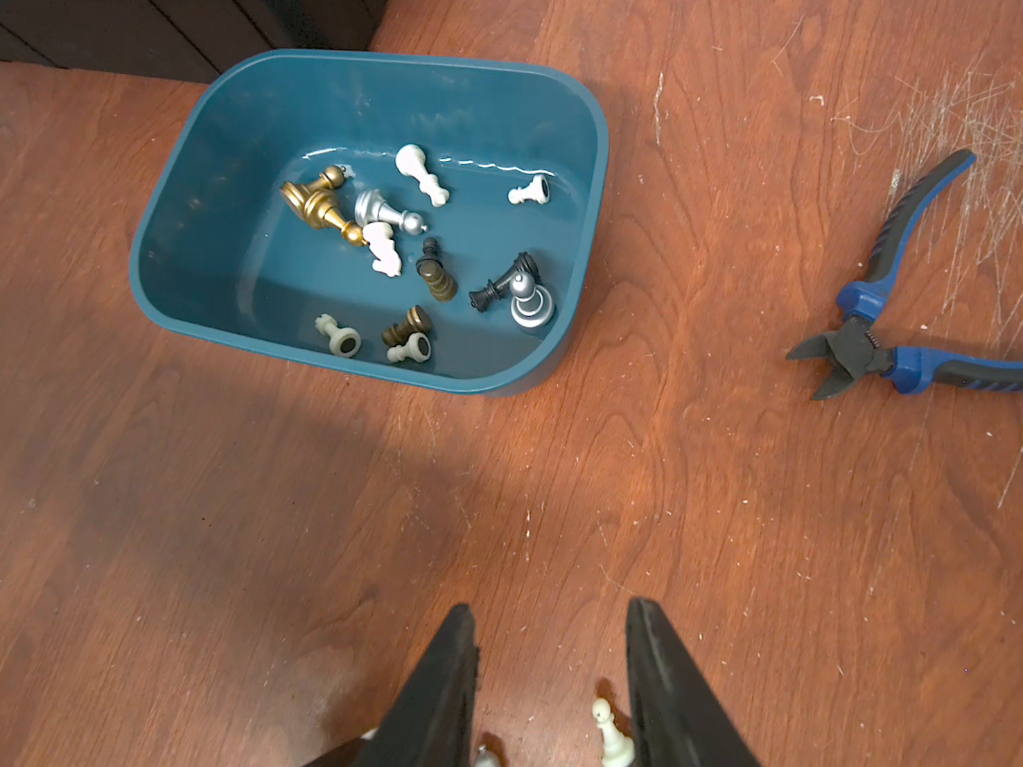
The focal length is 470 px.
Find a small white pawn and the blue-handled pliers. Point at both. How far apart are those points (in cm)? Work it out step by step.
Small white pawn: pixel (411, 161), depth ≈ 29.7 cm
Blue-handled pliers: pixel (910, 366), depth ≈ 21.6 cm
Offset across the image ≈ 28.5 cm
Depth offset = 29.7 - 21.6 = 8.1 cm
Total distance = sqrt(offset across the image^2 + depth offset^2) = sqrt(28.5^2 + 8.1^2) = 29.6 cm
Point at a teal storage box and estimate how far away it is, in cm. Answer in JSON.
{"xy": [235, 274], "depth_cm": 30.3}
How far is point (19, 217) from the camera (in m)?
0.364
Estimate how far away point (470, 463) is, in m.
0.258
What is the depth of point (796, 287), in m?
0.257
